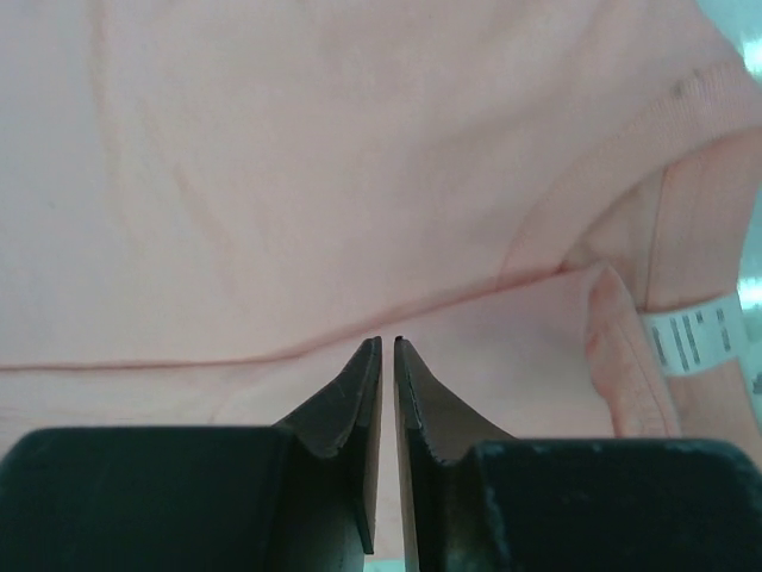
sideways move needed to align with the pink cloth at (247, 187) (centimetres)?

Approximately 6.7 centimetres to the left.

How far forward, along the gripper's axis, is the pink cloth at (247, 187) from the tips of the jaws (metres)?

0.100 metres.

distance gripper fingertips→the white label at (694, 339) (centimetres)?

My estimate: 11.7 centimetres.

